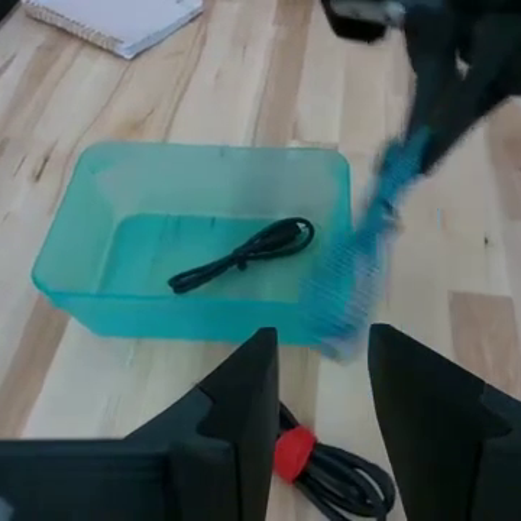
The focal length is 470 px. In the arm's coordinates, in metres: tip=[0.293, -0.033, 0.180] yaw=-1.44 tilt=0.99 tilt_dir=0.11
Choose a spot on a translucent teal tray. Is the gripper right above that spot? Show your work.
Translucent teal tray: at (167, 203)
Going straight down, the gripper lands at: (289, 501)
Error right in the picture ≈ -0.097 m
Error up in the picture ≈ 0.215 m
Picture right, in the arm's axes = (cos(yaw), sin(yaw)) = (cos(-1.44), sin(-1.44)) = (0.130, -0.991)
Picture up, in the arm's axes = (-sin(yaw), cos(yaw)) = (0.991, 0.130)
Move = error right × picture right + error up × picture up = -0.097 × (0.130, -0.991) + 0.215 × (0.991, 0.130) = (0.200, 0.124) m
New position = tip + move = (0.293, -0.033) + (0.200, 0.124) = (0.493, 0.091) m
Length of the move = √(0.200² + 0.124²) = 0.235 m
Lined up (within 0.02 m)? 0.235 ≥ 0.02, so no
